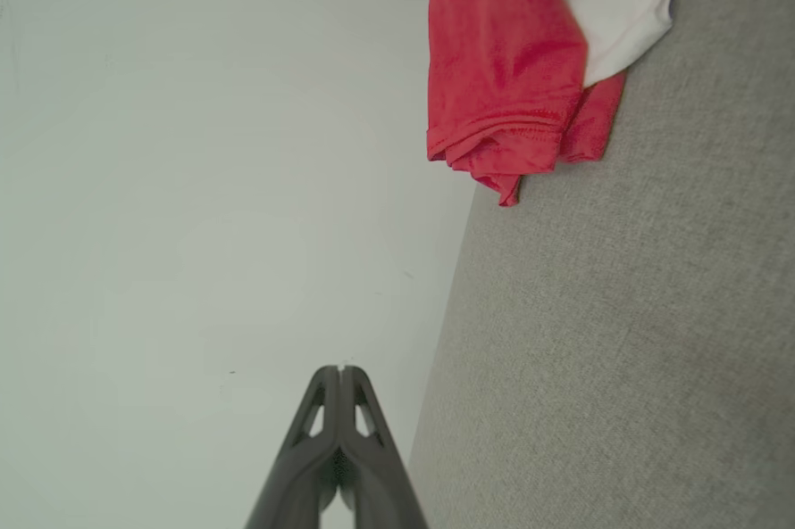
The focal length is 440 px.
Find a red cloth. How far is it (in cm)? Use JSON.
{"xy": [514, 117], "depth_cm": 18.7}
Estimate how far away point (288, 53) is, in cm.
36.7
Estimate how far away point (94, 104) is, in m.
0.392
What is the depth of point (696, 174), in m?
0.136
